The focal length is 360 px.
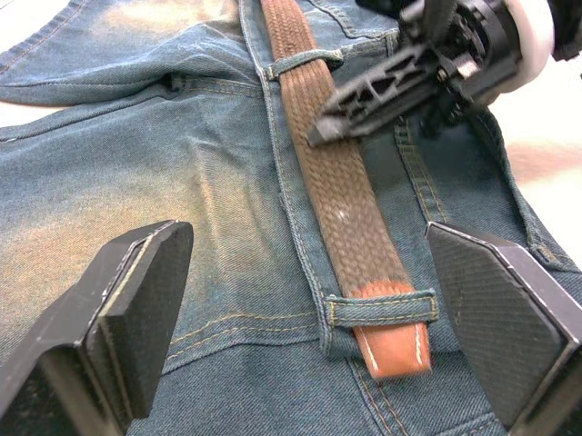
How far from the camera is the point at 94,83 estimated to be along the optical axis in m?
0.239

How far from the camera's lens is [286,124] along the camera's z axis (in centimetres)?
20.6

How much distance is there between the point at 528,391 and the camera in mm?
64

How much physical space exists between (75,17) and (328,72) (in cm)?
22.6

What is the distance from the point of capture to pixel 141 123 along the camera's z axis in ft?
0.747

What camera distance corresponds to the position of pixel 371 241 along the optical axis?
16.5 centimetres

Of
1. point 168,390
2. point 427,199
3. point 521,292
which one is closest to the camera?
point 521,292

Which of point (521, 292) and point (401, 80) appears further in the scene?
point (401, 80)

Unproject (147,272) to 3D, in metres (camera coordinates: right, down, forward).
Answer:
(-0.028, 0.011, 0.068)

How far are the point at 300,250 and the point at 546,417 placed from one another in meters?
0.118

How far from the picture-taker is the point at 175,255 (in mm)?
85

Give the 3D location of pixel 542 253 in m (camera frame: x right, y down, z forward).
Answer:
(0.126, 0.019, 0.178)

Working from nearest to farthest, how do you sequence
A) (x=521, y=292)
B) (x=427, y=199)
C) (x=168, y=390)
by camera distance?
(x=521, y=292) < (x=168, y=390) < (x=427, y=199)

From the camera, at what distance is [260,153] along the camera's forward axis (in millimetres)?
212

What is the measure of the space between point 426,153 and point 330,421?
151mm

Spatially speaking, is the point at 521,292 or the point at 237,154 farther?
the point at 237,154

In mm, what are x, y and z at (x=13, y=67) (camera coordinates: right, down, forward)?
(-204, -109, 258)

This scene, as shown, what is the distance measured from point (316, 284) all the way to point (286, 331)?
0.024 meters

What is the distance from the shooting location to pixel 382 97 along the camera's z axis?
6.48 inches

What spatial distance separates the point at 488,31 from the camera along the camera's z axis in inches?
5.76

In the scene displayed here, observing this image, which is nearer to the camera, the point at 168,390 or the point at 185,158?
the point at 168,390

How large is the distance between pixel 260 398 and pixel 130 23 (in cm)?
30.0
